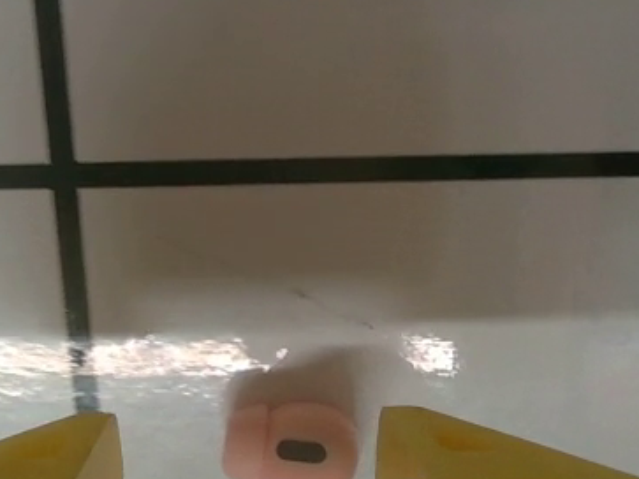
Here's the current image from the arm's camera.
Estimate the camera's range to the point at 120,298. Give it in centimetres.
Answer:
10.7 centimeters
Distance of the point at 106,358 from camera < 20 centimeters?
Answer:
Yes
From the camera, how far is the point at 164,344 (centimetres)?
Answer:
11.0 centimeters
From the camera, how far is the point at 129,386 (centimetres)?
Answer:
11.3 centimeters
What's the depth of the point at 81,187 in this frame (centimetres)?
Answer:
10.0 centimeters
